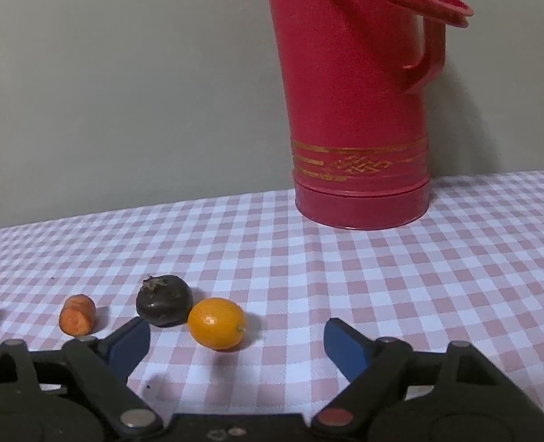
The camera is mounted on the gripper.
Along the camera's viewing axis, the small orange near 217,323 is 187 mm out.
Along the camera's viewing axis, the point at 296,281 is 253 mm out.
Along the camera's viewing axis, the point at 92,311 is 221 mm out.
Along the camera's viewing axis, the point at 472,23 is 331 mm out.
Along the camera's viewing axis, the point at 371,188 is 293 mm out.
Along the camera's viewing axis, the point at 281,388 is 167 mm out.
